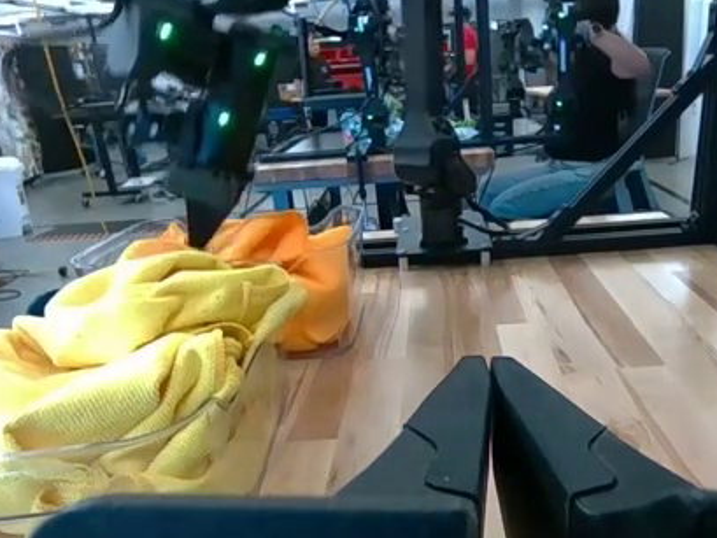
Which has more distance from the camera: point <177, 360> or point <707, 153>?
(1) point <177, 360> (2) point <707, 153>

(2)

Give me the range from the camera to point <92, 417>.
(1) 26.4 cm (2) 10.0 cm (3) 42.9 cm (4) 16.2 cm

(1)

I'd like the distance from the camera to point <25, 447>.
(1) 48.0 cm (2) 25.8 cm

(2)

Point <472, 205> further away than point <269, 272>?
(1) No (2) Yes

(2)

